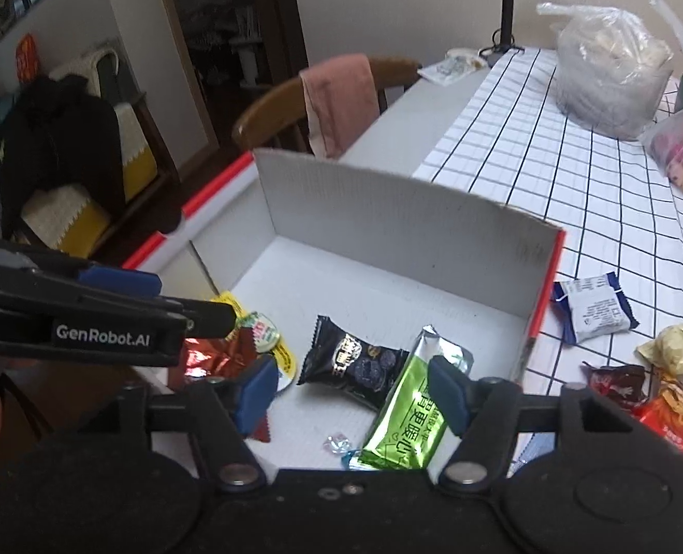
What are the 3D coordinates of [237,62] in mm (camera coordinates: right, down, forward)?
(-905, -1827, 2855)

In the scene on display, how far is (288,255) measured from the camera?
39.9 centimetres

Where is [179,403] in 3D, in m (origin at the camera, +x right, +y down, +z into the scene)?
(-0.039, 0.030, 0.083)

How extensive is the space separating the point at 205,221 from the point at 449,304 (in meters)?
0.22

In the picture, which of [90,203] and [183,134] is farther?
[183,134]

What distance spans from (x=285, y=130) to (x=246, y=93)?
252.1cm

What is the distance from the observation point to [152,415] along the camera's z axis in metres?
0.08

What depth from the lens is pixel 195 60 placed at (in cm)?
273.0

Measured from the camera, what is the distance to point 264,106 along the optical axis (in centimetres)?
63.8

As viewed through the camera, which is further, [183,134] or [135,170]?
[183,134]

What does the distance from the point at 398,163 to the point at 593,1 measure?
0.71m

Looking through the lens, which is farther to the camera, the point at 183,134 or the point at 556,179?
the point at 183,134

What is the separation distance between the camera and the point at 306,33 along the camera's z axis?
1.03m

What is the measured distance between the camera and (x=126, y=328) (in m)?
0.12

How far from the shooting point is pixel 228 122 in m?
2.46

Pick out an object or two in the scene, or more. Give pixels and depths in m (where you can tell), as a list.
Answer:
- green packet (409, 418): 0.244 m
- checked tablecloth (596, 190): 0.407 m
- round jelly cup (262, 327)
- blue-white packet (596, 309): 0.283 m
- red foil packet (213, 356): 0.261 m
- black snack packet (352, 361): 0.270 m

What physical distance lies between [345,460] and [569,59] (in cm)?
64.1

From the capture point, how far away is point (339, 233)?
1.185 ft
